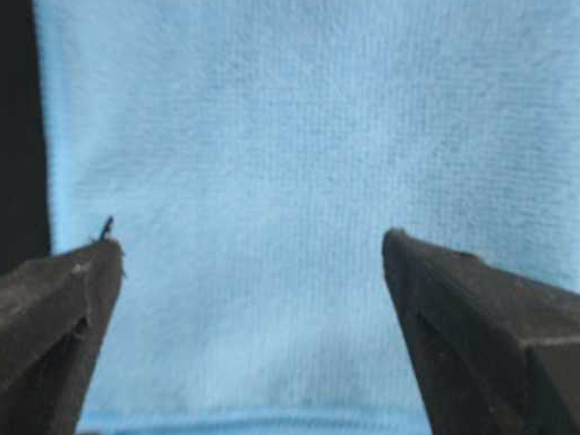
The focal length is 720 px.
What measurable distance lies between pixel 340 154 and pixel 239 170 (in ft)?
0.09

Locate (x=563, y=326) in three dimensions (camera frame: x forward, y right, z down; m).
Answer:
(0.093, 0.035, 0.014)

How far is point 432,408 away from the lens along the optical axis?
0.453 feet

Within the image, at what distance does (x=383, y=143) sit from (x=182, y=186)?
0.05m

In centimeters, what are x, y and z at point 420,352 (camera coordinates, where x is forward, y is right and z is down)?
(14.3, 2.6, 2.7)

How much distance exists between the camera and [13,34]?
0.19 meters

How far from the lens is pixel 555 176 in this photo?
0.19 meters

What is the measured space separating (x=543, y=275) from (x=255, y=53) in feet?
0.31

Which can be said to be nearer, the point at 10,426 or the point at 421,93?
the point at 10,426

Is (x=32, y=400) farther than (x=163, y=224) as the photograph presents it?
No

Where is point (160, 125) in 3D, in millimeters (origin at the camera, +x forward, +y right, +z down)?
(190, -34, -24)

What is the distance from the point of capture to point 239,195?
192 millimetres

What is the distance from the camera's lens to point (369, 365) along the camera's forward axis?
0.20 meters

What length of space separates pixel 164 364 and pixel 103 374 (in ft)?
0.06

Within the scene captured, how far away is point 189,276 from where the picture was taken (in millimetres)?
197

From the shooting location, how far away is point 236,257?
7.70 inches

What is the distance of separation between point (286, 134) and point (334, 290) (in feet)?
0.14

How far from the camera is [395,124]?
18.7 cm

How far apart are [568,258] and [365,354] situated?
59 millimetres

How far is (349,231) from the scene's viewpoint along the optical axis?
19.3 centimetres
